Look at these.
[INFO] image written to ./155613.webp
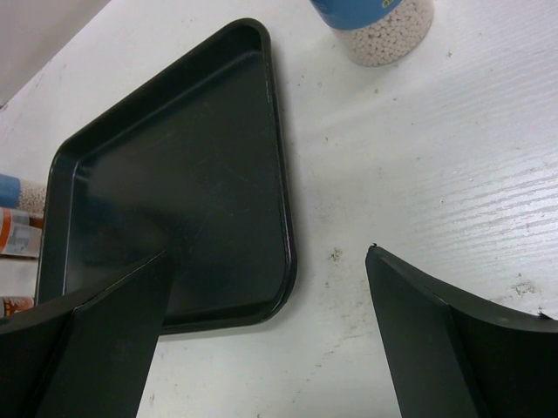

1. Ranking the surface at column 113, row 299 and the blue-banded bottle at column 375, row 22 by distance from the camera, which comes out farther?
blue-banded bottle at column 375, row 22
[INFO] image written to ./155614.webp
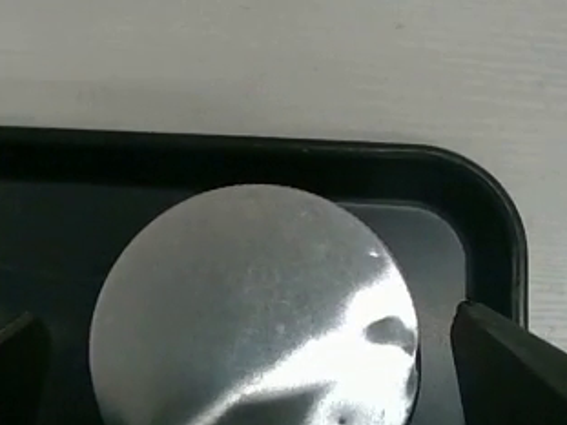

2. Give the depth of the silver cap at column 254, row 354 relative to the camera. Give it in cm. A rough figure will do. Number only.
14
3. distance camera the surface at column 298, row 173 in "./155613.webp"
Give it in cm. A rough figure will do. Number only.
24
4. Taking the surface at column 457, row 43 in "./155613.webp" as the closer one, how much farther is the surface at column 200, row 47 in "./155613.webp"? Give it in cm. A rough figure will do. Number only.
10
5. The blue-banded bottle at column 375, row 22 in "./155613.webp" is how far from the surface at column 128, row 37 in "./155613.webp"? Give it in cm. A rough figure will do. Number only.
37
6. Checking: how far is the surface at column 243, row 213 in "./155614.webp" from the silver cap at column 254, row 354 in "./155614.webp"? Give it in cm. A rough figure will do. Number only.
3
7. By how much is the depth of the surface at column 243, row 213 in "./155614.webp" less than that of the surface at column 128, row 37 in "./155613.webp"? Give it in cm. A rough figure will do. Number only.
29
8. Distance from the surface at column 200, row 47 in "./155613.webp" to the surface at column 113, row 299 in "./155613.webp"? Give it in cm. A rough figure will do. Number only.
27
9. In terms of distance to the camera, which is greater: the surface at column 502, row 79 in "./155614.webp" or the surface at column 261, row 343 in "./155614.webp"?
surface at column 502, row 79 in "./155614.webp"
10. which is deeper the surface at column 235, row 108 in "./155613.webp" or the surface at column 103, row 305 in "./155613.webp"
surface at column 235, row 108 in "./155613.webp"
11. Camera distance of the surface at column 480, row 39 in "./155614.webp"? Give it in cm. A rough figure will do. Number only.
30
